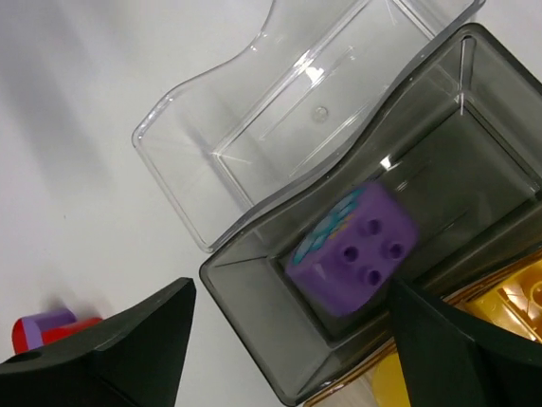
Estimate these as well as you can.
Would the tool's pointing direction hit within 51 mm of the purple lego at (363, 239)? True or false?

true

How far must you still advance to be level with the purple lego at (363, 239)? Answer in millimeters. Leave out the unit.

25

